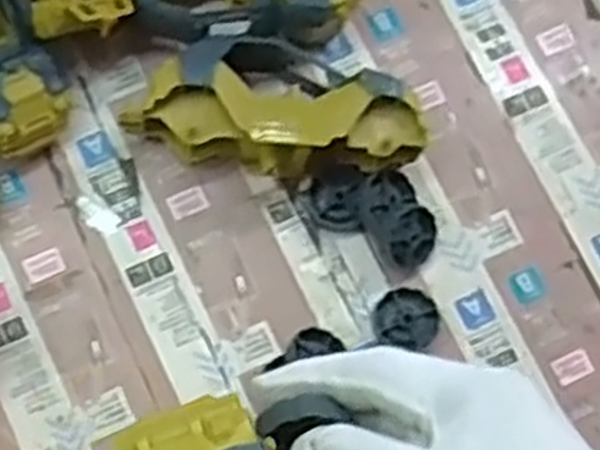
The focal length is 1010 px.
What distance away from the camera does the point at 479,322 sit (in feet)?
2.03

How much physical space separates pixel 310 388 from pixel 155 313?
240 mm

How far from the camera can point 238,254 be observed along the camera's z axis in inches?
24.22

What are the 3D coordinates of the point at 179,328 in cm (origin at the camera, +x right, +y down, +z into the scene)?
(-7.2, 6.2, 59.9)

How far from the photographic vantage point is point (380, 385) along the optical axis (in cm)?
36.8

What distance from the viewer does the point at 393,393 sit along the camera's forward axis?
14.39 inches

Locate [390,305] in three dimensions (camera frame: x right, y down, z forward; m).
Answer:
(0.053, 0.049, 0.609)

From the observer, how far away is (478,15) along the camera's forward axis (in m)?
0.68

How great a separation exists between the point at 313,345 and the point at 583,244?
0.18 meters

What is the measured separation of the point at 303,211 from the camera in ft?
2.05

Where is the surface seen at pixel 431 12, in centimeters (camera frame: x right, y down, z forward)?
(8.3, -13.5, 67.6)

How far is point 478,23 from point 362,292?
0.637 feet

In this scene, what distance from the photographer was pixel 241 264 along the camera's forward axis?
2.015 feet

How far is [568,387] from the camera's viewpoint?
614mm

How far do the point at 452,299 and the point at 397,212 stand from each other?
6.4 centimetres

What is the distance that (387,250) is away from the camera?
60.8cm

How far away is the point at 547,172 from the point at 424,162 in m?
0.08
